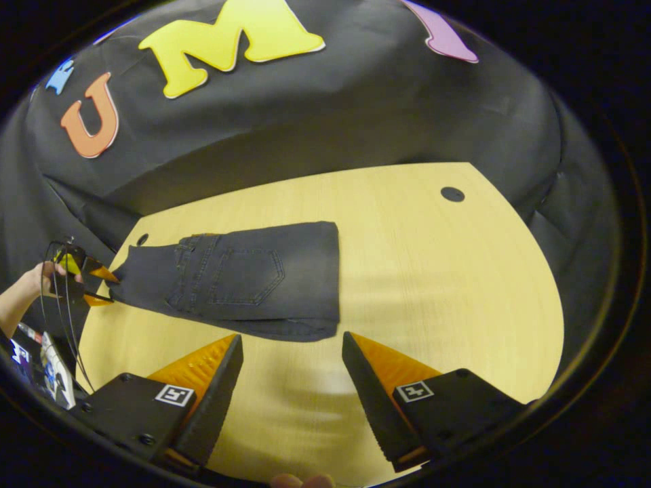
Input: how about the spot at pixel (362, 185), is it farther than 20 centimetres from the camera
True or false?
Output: true
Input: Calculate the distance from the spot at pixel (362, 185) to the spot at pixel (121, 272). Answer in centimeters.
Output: 70.3 centimetres
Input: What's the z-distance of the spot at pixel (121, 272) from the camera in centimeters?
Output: 40.8 centimetres
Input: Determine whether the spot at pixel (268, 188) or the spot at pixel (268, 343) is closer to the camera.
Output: the spot at pixel (268, 343)
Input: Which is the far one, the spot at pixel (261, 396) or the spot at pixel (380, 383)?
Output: the spot at pixel (261, 396)
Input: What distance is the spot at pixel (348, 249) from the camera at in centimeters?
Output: 36.4 centimetres
